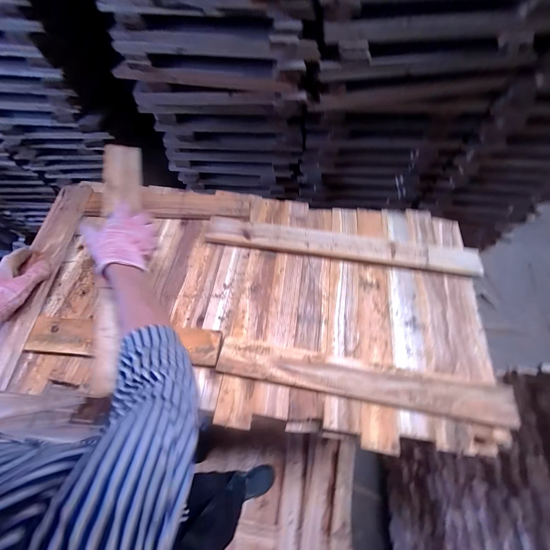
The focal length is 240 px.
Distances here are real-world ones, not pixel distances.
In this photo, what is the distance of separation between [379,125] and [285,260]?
22.47 inches

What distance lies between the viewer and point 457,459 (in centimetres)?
105.1

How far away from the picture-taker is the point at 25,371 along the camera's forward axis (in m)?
0.443

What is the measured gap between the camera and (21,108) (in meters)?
1.073

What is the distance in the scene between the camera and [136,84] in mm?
679

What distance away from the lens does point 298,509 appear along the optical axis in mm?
938

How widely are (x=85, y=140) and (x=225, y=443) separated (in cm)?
151.1

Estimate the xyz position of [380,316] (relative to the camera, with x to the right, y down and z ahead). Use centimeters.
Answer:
(21.6, 8.5, 49.4)

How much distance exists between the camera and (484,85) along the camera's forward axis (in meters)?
0.626

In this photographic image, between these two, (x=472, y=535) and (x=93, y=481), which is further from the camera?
(x=472, y=535)

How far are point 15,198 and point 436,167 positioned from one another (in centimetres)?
231.9

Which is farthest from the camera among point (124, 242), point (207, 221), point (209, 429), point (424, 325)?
point (209, 429)

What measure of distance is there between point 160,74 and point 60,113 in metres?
0.757

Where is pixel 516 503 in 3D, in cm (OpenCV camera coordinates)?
(76.7, 72.6, 76.9)

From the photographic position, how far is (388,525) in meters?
1.461

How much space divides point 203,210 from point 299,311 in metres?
0.334

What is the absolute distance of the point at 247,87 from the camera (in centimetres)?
63.6

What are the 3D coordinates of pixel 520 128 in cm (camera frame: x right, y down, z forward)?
(73.1, -43.6, 71.9)

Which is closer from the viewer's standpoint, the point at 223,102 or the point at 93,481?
the point at 93,481

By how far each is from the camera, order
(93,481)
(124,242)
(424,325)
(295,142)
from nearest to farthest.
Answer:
(93,481), (124,242), (424,325), (295,142)

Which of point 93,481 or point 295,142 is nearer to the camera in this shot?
point 93,481

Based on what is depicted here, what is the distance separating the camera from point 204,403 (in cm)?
41.7

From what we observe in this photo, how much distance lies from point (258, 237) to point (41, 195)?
5.804 feet
